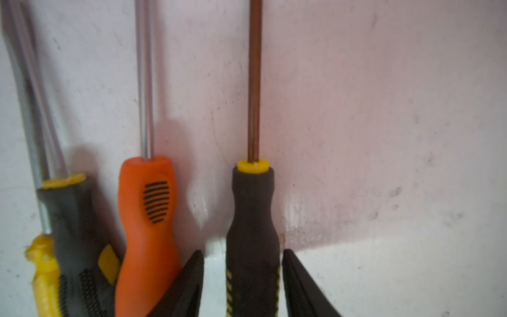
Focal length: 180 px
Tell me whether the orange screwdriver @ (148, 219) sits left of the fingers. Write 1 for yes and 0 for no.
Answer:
1
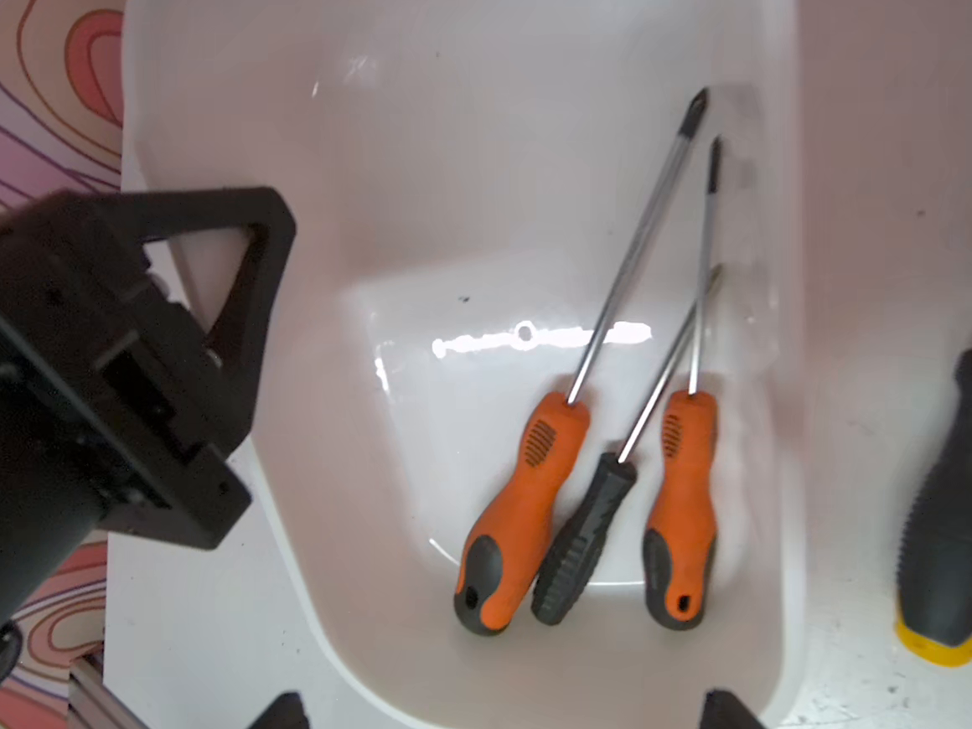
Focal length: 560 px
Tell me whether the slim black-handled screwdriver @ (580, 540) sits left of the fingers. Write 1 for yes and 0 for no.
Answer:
0
